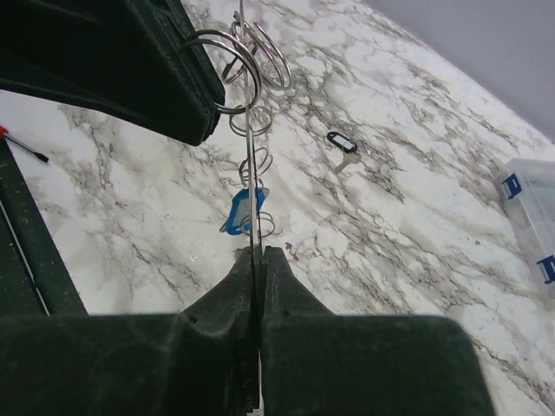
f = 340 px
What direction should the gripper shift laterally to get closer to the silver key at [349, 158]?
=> right
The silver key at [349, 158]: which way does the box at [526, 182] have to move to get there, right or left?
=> left
